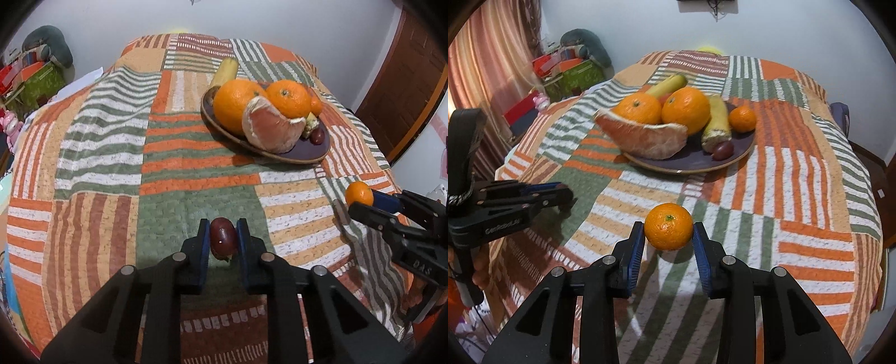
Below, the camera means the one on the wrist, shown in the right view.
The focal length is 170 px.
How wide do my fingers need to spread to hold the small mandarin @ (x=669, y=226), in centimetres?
3.2 centimetres

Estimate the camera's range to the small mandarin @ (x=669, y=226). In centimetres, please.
10.4 centimetres

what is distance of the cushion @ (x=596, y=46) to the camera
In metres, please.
1.037 metres

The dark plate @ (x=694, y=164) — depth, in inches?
7.3 inches

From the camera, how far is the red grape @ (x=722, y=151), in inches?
7.1 inches

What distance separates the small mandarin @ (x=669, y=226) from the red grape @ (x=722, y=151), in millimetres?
115 millimetres

